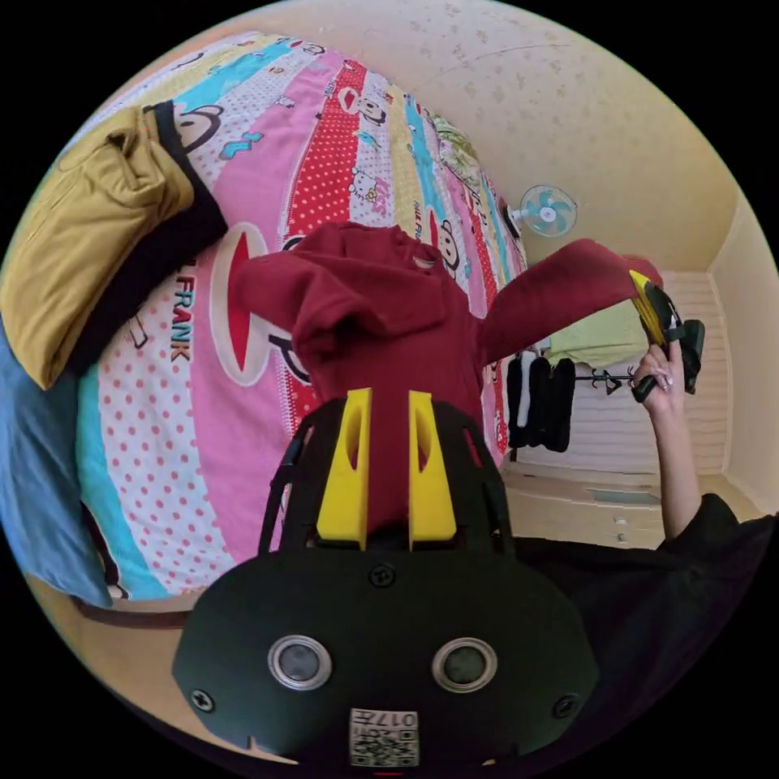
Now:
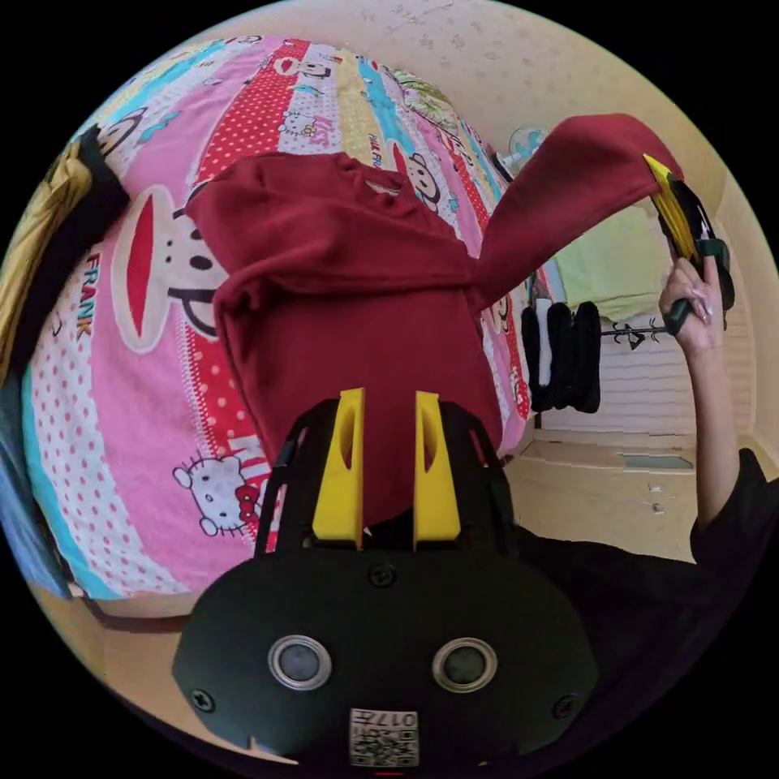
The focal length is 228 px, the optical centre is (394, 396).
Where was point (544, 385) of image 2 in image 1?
[521, 427]
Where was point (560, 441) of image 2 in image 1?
[533, 474]
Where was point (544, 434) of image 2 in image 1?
[518, 467]
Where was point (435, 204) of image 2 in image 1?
[454, 270]
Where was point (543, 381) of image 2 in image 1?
[520, 423]
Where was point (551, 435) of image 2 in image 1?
[525, 469]
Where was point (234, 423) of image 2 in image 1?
hidden
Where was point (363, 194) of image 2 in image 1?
[409, 270]
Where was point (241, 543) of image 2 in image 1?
hidden
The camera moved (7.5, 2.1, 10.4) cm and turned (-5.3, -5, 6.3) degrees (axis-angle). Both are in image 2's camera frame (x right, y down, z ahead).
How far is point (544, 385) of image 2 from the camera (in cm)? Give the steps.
Same point in image 1: (521, 427)
Lens distortion: too large to triangulate
Depth ≈ 62.0 cm
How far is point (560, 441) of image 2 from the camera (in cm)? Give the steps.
Same point in image 1: (533, 474)
Lens distortion: too large to triangulate
Depth ≈ 212.2 cm
